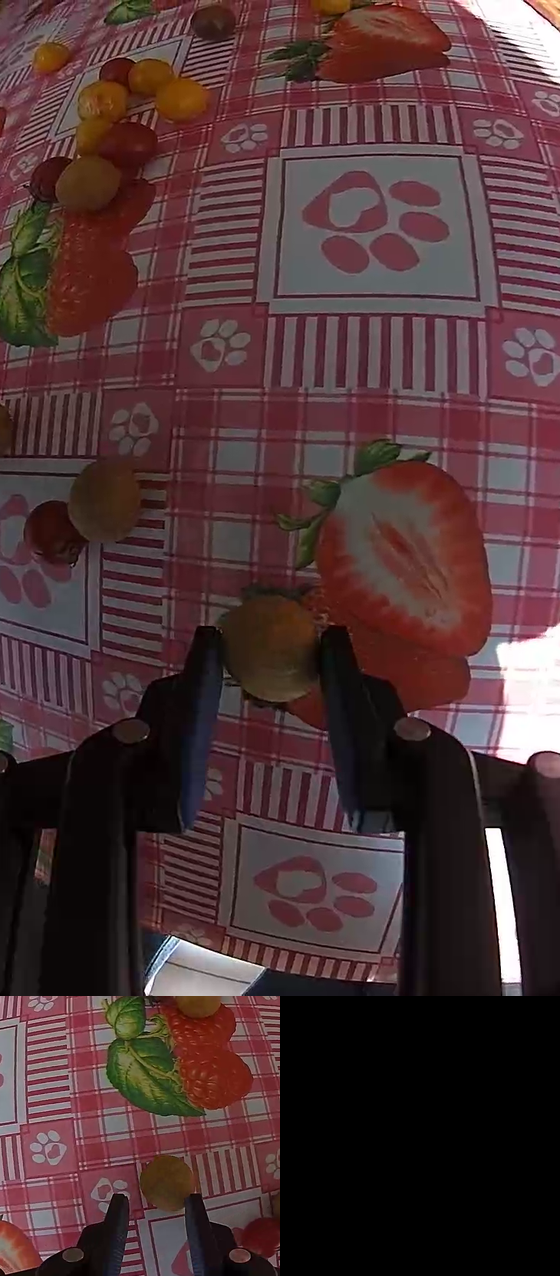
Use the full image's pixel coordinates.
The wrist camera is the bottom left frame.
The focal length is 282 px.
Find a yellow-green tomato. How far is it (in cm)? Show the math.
Position in the image: (166, 1182)
Edge pixels: (152, 1205), (181, 1159)
Size in the image = √((181 - 152)² + (1205 - 1159)²) = 54 px
True size ≈ 2.7 cm
Distance = focal length · true size / size in the image = 282 · 2.7 / 54 = 14.1 cm
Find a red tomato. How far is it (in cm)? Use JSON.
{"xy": [263, 1235], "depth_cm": 13.0}
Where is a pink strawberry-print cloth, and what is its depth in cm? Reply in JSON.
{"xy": [72, 1074], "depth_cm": 14.8}
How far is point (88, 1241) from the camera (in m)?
0.081
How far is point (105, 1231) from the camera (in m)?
0.085
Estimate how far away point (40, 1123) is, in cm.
14.1
